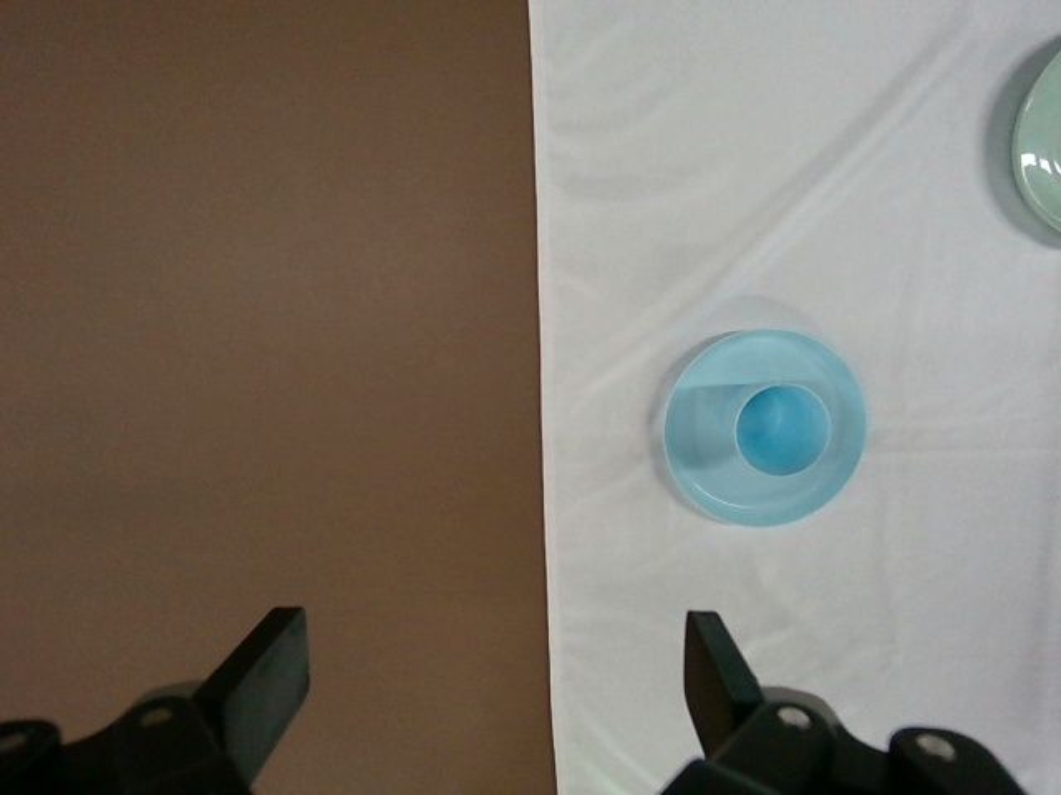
How wide is the cup located at (783, 428) from the gripper's point of view (cm)? Digits only.
Answer: 7.4
I'm curious how long the cup located at (783, 428) is. Report lengths in cm. Digits only.
Answer: 14.1
